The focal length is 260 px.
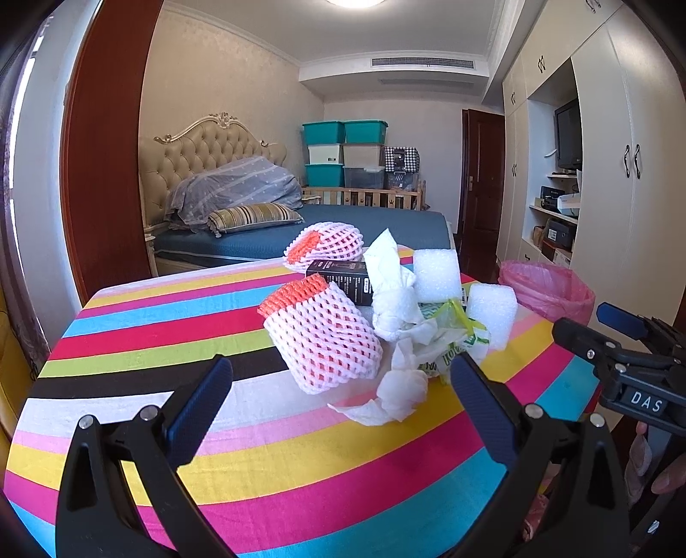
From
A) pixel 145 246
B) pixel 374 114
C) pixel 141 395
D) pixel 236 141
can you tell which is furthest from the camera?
pixel 374 114

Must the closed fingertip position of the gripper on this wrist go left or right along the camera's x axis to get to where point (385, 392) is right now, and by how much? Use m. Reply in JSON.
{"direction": "right", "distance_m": 0.034}

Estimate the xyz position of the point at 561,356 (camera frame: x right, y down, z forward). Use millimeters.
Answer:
(290, 97, 251)

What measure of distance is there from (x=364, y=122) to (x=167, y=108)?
2.449 meters

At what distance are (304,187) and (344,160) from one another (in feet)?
2.293

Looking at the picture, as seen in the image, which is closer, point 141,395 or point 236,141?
point 141,395

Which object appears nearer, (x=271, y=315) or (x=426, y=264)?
(x=271, y=315)

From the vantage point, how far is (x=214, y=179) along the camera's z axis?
5.296 feet

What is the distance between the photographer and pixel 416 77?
2.780m

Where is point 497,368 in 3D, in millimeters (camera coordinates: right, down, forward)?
(174, 96, 250)

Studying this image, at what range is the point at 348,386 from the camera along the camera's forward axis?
238 mm

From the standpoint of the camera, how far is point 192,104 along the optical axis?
5.433 feet

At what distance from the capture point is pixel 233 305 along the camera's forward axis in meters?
0.377

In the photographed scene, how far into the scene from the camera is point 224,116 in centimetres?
199.6

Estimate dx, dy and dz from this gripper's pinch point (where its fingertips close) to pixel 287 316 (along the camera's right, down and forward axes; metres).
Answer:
(-0.048, -0.005, 0.101)

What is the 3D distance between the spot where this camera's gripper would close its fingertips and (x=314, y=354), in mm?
96

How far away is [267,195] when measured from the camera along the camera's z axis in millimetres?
2036

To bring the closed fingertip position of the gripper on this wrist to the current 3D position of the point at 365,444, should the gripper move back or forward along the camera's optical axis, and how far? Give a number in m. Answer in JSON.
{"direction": "forward", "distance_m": 0.049}

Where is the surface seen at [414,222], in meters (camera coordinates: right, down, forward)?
(0.499, -0.422, 1.763)

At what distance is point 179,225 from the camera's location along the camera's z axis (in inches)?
61.37

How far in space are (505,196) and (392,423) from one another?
120.35 inches

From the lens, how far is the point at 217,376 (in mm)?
91

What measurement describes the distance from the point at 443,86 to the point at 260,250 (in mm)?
3764

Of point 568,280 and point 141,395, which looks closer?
point 141,395

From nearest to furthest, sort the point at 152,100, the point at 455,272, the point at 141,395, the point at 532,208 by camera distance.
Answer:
the point at 141,395, the point at 455,272, the point at 152,100, the point at 532,208

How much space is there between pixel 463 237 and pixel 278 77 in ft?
11.621

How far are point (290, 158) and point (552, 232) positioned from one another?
3172mm
